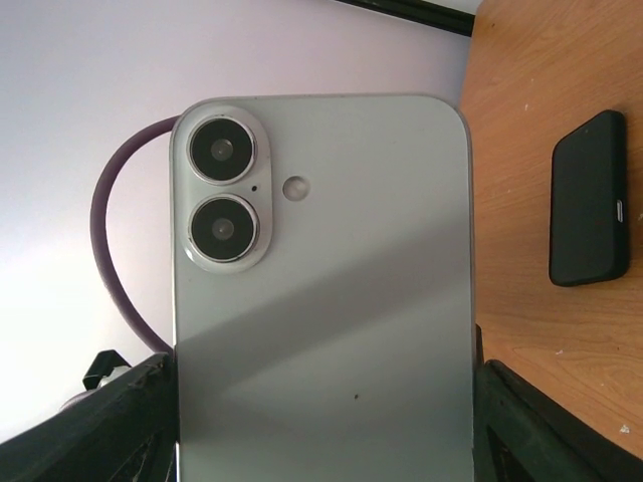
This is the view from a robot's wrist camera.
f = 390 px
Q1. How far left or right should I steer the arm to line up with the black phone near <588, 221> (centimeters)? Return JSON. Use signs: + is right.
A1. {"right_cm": 22.2}

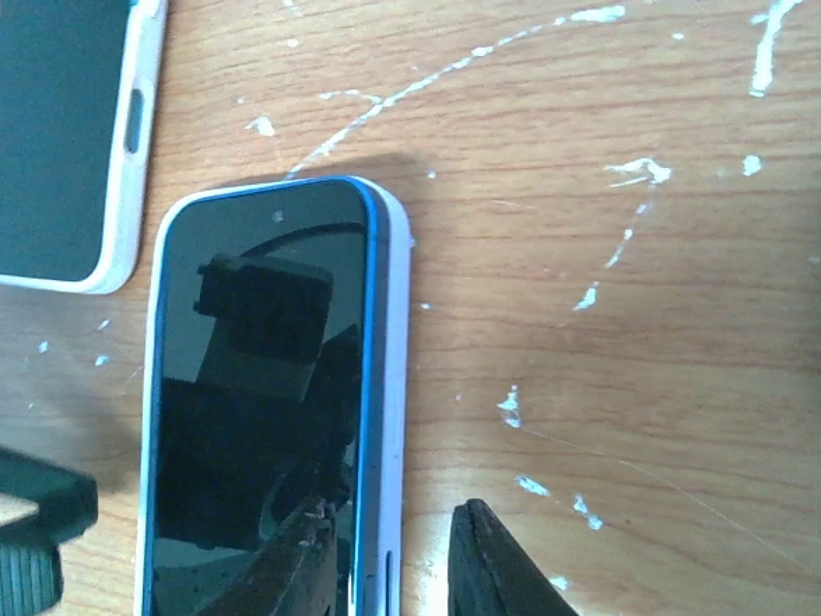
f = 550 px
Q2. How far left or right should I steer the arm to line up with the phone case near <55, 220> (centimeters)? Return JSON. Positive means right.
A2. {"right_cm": -10.9}

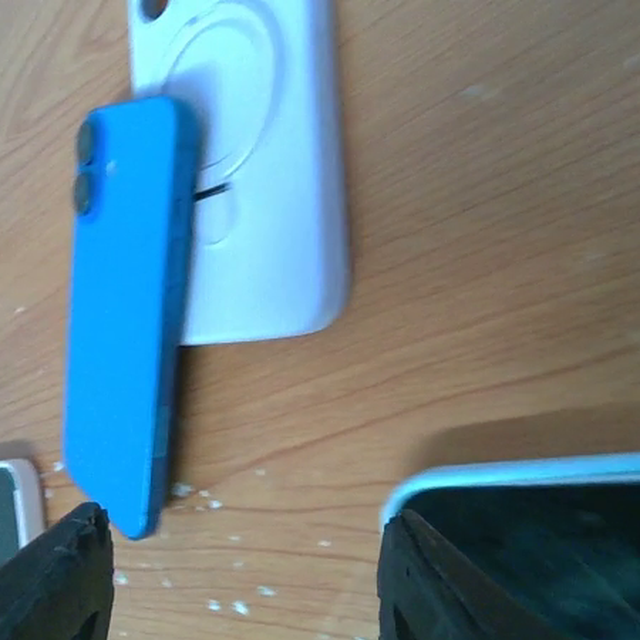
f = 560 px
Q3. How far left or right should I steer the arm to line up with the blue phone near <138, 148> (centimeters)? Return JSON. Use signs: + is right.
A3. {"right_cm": -3.6}

